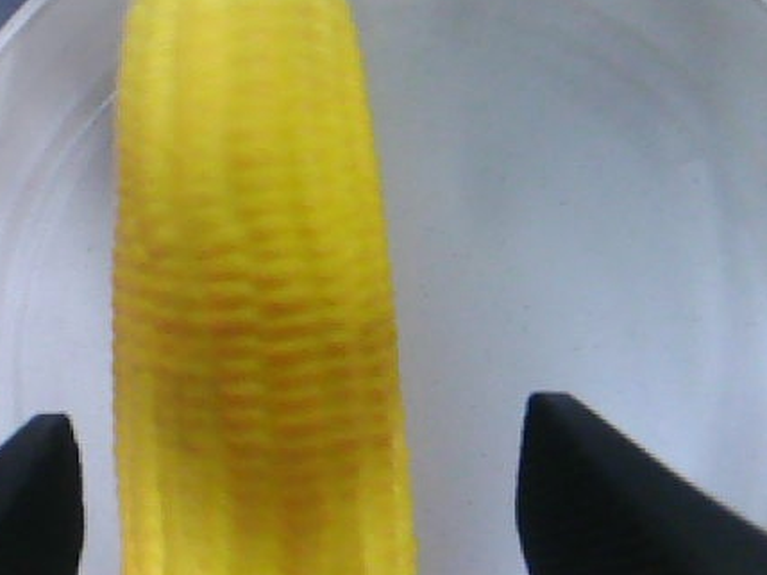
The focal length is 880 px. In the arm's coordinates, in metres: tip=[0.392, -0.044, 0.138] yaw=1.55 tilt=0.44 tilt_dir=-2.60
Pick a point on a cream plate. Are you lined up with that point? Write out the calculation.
Cream plate: at (603, 170)
Going straight down, the gripper lands at: (300, 462)
Gap right in the image: about 0.045 m
Gap up in the image: about 0.044 m
Image right, in the arm's axes = (cos(yaw), sin(yaw)) = (cos(1.55), sin(1.55)) = (0.021, 1.000)
Image up, in the arm's axes = (-sin(yaw), cos(yaw)) = (-1.000, 0.021)
Move = gap right * image right + gap up * image up = 0.045 * (0.021, 1.000) + 0.044 * (-1.000, 0.021) = (-0.043, 0.046) m
New position = tip + move = (0.392, -0.044) + (-0.043, 0.046) = (0.349, 0.002) m
Distance to move = sqrt((-0.043)^2 + 0.046^2) = 0.063 m
Lined up (within 0.02 m)? 0.063 >= 0.02, so no
